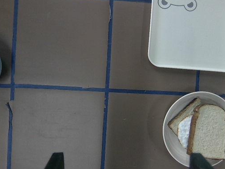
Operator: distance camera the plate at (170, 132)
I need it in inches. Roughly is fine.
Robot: Roughly 21in
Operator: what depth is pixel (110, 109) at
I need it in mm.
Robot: Roughly 542mm
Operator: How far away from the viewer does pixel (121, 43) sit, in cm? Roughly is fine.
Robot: Roughly 54cm
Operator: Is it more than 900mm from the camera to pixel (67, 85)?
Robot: No
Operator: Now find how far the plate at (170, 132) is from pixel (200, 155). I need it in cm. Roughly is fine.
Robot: Roughly 42cm
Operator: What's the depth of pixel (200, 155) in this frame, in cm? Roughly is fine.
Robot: Roughly 14cm
